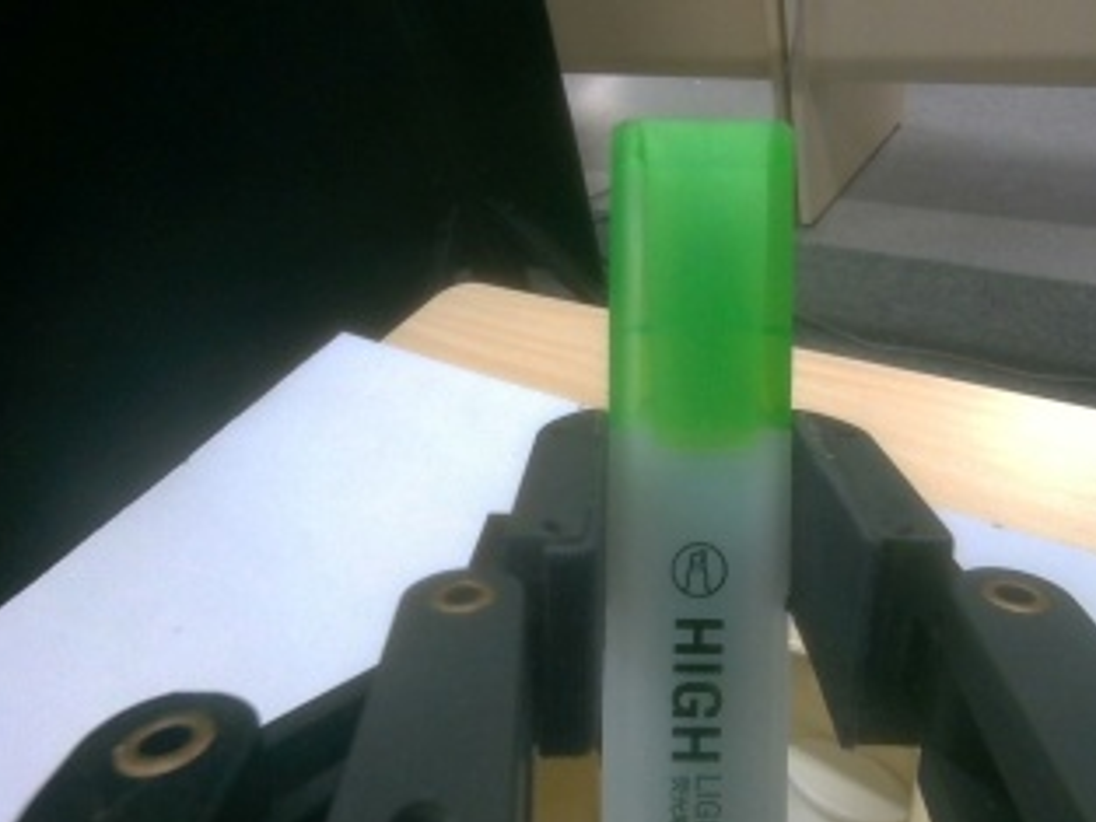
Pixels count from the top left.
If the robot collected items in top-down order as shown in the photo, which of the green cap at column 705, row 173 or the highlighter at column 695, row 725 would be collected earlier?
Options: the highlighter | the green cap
the green cap
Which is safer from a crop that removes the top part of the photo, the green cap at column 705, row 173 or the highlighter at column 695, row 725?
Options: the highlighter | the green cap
the highlighter
